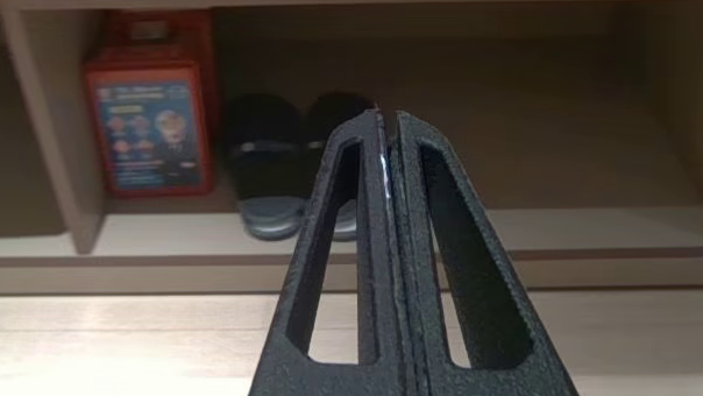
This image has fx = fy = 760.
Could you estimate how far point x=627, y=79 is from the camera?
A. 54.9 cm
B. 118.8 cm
B. 118.8 cm

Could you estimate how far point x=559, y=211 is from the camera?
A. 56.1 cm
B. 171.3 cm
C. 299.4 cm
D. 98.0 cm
D. 98.0 cm

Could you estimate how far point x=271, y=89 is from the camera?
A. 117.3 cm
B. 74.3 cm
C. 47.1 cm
A. 117.3 cm

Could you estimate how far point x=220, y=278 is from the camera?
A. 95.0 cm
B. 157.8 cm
A. 95.0 cm

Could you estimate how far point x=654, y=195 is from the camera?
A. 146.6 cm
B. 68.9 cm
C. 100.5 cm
C. 100.5 cm

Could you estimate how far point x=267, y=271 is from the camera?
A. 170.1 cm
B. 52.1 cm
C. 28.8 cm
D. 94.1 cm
D. 94.1 cm

